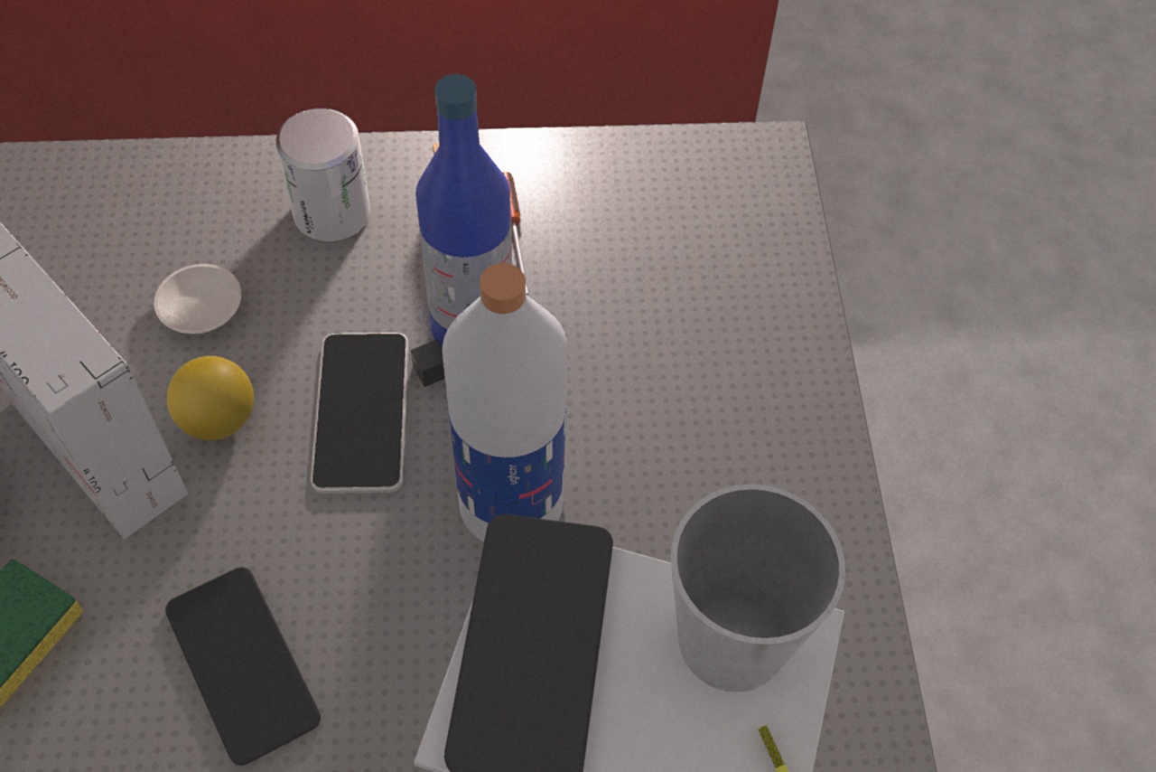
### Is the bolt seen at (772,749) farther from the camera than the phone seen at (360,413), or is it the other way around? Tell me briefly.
The phone, I'd say.

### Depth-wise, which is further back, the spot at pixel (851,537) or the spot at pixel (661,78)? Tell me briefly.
The spot at pixel (661,78) is deeper.

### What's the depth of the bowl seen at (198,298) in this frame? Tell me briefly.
Around 124.0 cm.

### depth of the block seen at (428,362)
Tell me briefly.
Roughly 118.2 cm from the viewpoint.

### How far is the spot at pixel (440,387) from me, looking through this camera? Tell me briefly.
The camera is 120.0 cm from the spot at pixel (440,387).

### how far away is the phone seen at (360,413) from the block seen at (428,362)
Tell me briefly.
About 7.4 cm apart.

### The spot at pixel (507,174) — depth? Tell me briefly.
About 131.4 cm from the camera.

